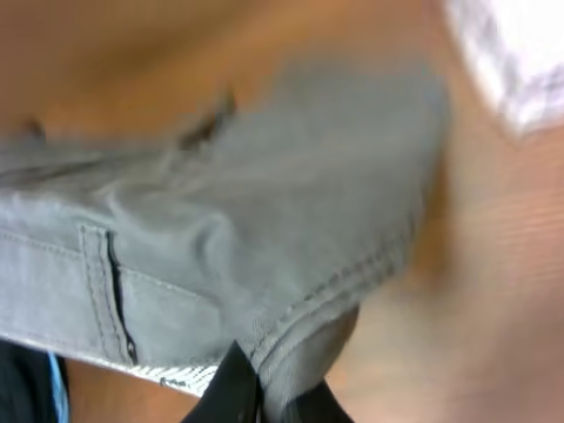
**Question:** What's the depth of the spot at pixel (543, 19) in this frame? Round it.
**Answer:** approximately 36 centimetres

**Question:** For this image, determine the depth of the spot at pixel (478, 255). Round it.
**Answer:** approximately 40 centimetres

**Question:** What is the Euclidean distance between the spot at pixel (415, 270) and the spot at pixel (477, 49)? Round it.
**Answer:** approximately 25 centimetres

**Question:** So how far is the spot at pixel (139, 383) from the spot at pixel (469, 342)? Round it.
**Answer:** approximately 45 centimetres

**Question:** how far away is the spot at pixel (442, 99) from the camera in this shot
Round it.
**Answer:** approximately 44 centimetres

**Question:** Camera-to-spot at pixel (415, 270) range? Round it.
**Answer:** approximately 42 centimetres

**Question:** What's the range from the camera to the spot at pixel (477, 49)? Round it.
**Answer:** approximately 42 centimetres

